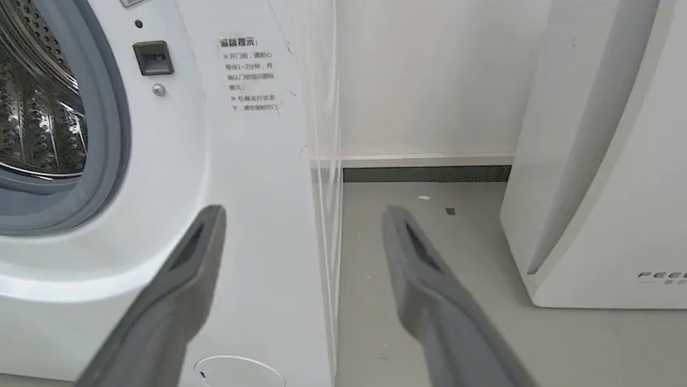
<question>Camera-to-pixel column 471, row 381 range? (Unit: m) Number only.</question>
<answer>0.069</answer>
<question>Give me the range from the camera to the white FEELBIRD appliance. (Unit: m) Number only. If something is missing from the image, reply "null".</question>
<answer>0.438</answer>
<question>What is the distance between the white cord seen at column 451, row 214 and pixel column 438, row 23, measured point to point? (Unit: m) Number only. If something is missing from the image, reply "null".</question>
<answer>null</answer>
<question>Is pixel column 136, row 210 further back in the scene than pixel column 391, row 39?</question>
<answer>no</answer>
